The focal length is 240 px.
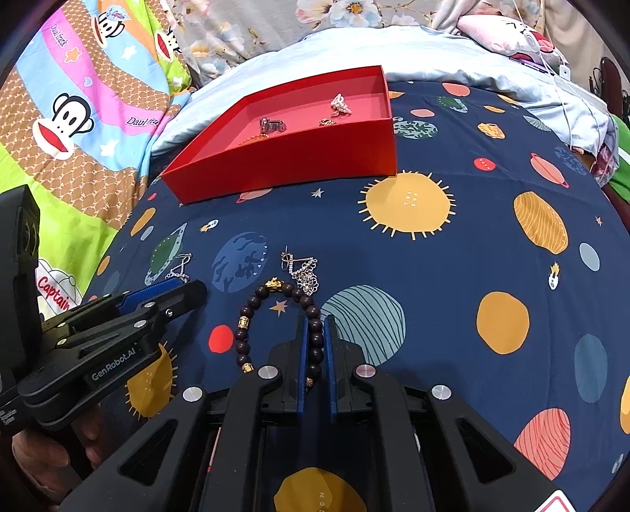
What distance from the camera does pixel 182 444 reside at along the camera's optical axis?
0.040 metres

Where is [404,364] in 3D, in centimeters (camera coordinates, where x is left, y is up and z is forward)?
(-4.3, -4.8, 10.6)

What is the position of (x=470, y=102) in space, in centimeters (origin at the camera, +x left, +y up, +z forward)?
(-21.8, 23.0, 23.6)

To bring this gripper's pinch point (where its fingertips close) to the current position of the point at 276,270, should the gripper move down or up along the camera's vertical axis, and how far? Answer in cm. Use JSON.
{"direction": "up", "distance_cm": 3.3}

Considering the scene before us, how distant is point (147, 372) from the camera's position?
142mm

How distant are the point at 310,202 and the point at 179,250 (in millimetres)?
134

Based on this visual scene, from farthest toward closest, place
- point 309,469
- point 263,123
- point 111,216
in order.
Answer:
1. point 111,216
2. point 263,123
3. point 309,469

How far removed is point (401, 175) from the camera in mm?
178

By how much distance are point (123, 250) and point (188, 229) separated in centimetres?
14.1

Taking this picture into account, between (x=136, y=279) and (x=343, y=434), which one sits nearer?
(x=343, y=434)

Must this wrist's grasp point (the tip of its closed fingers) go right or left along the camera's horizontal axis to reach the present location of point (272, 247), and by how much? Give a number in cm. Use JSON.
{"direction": "left", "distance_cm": 3.3}

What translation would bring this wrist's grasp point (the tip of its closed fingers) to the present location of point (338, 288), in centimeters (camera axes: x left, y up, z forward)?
(-1.2, 2.3, 1.2)

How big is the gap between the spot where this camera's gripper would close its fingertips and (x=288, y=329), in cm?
1.8

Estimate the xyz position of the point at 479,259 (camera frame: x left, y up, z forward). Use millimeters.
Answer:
(-97, 4, 123)

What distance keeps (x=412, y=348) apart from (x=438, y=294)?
0.033 meters

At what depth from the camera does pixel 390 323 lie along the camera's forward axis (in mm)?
121

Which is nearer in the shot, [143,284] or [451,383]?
[451,383]

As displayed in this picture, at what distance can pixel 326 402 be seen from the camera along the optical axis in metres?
0.107

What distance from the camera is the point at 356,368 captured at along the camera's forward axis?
0.074m

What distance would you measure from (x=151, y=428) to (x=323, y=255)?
0.134m

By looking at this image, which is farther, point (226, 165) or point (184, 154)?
point (184, 154)

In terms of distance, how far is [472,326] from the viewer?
105mm

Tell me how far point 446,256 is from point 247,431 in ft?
0.439

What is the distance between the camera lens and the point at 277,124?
0.296 m

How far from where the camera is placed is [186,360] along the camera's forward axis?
5.56 inches

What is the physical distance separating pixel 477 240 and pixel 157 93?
91.6 cm

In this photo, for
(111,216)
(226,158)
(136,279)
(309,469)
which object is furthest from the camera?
(111,216)
